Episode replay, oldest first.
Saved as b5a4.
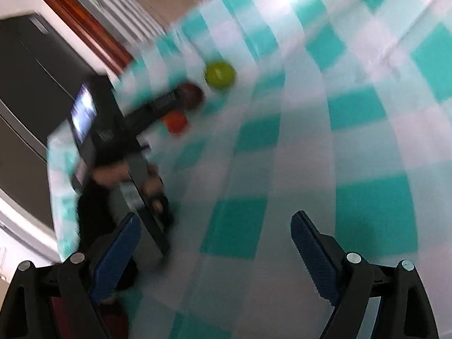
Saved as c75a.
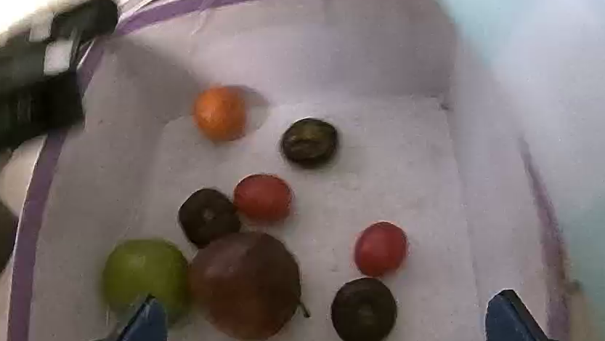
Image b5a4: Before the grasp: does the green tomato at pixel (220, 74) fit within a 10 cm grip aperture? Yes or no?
yes
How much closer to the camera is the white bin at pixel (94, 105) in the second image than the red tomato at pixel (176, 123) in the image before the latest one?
9.7 cm
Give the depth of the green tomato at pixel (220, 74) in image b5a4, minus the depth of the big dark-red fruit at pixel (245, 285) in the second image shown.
11.1 cm
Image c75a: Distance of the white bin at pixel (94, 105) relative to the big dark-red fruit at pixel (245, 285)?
16.2 cm
